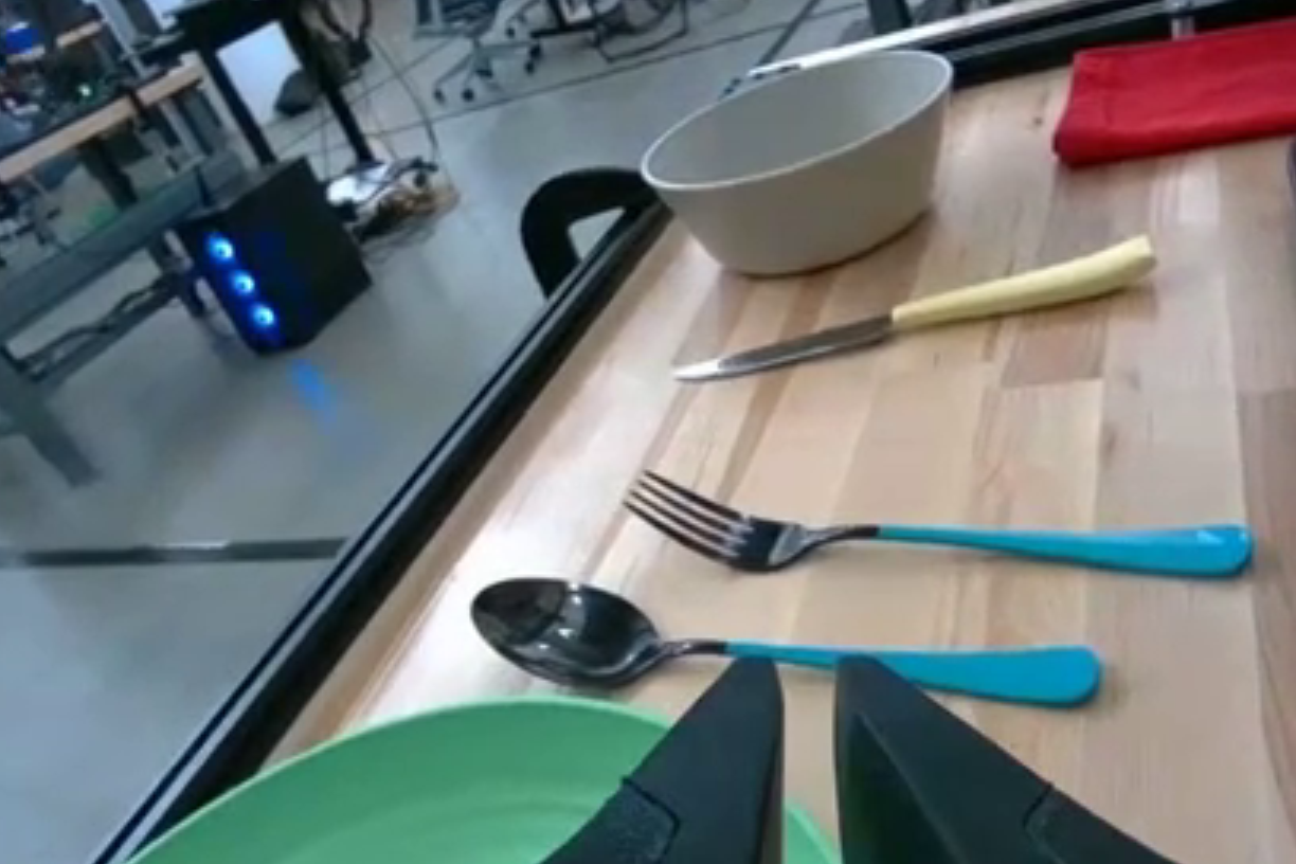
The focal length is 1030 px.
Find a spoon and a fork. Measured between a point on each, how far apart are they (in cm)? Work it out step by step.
Spoon: at (560, 630), depth ≈ 33.3 cm
Fork: at (757, 544), depth ≈ 35.9 cm
Offset across the image ≈ 7.0 cm
Depth offset = 35.9 - 33.3 = 2.6 cm
Total distance = √(offset across the image² + depth offset²) = √(7.0² + 2.6²) = 7.5 cm
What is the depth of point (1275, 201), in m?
0.436
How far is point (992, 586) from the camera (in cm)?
31.1
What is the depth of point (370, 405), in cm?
283.3
